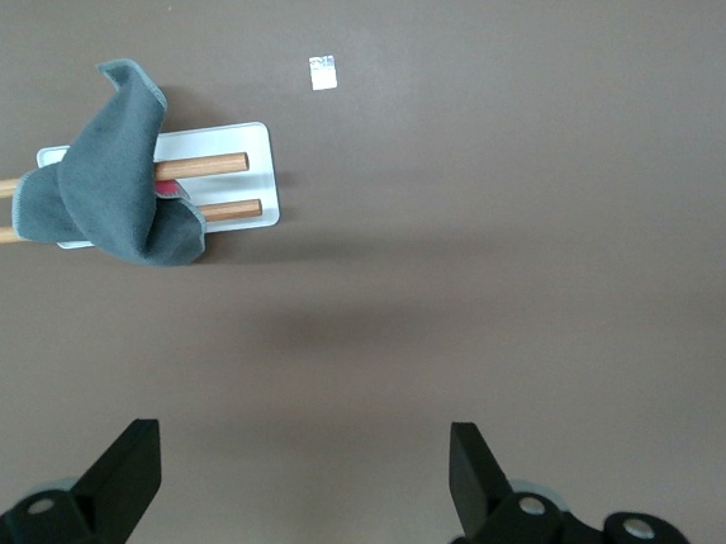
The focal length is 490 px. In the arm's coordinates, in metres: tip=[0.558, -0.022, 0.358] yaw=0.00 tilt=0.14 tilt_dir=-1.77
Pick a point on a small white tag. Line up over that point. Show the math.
Small white tag: at (323, 72)
Spot straight below the gripper: (338, 226)
Error right in the image ≈ -0.011 m
Error up in the image ≈ 0.154 m
Image right, in the arm's axes = (cos(yaw), sin(yaw)) = (cos(0.00), sin(0.00)) = (1.000, 0.000)
Image up, in the arm's axes = (-sin(yaw), cos(yaw)) = (0.000, 1.000)
Move = error right · image right + error up · image up = -0.011 · (1.000, 0.000) + 0.154 · (0.000, 1.000) = (-0.011, 0.154) m
Target = tip + move = (0.558, -0.022) + (-0.011, 0.154) = (0.547, 0.132) m
Distance to move = √((-0.011)² + 0.154²) = 0.154 m
Lined up to begin with (within 0.02 m)? 0.154 ≥ 0.02, so no
